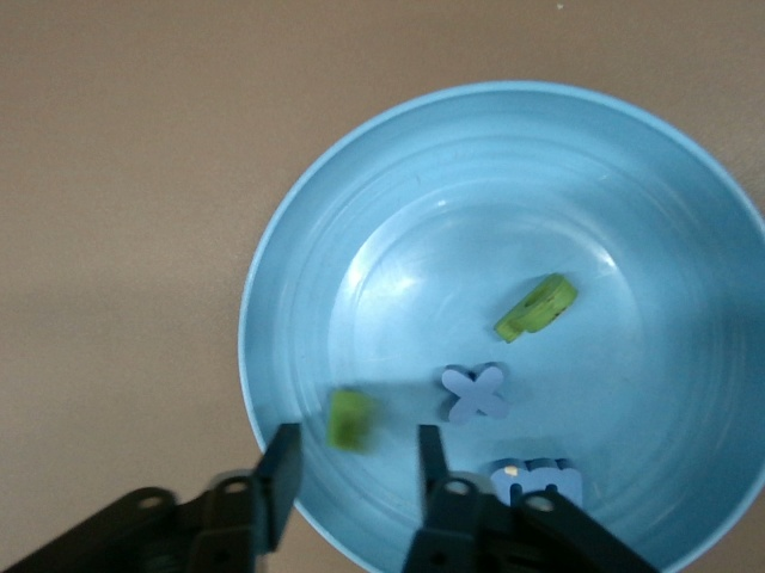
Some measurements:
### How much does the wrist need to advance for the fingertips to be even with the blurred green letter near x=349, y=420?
0.031 m

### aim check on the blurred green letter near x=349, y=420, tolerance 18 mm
Yes

